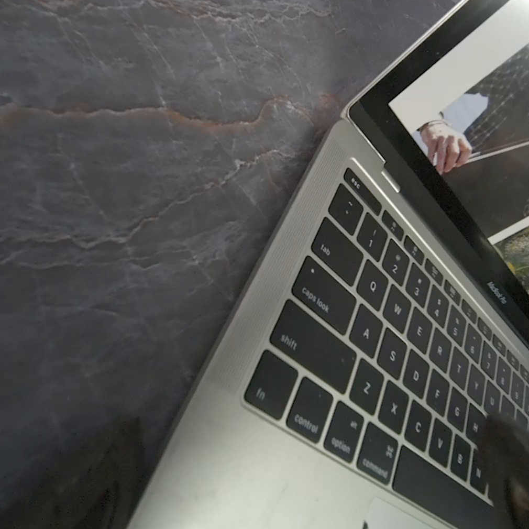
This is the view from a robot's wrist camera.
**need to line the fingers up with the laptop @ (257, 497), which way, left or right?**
left

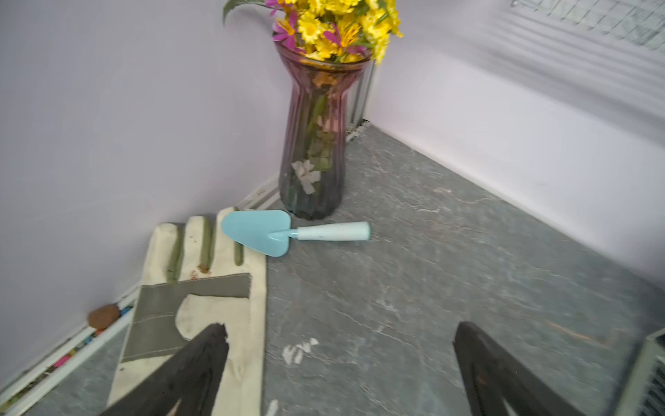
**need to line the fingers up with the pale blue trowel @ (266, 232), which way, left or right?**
left

